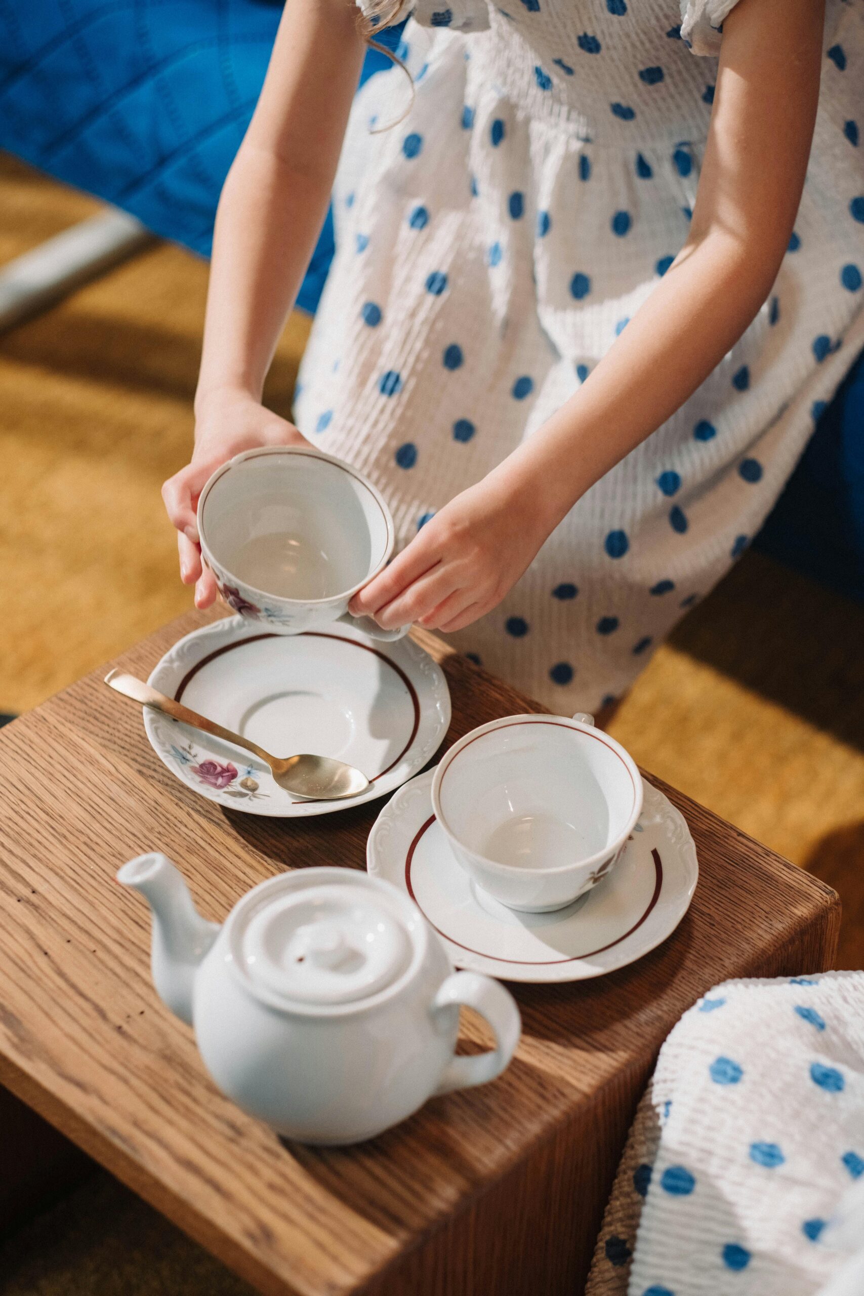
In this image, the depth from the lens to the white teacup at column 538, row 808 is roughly 90.6 centimetres.
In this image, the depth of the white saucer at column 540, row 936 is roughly 86.6 centimetres.
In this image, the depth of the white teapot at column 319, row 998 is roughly 73.6 centimetres.
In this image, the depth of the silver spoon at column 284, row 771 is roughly 93.8 centimetres.
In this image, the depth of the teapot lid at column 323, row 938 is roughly 75.7 centimetres.
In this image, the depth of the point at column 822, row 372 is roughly 119.9 centimetres.
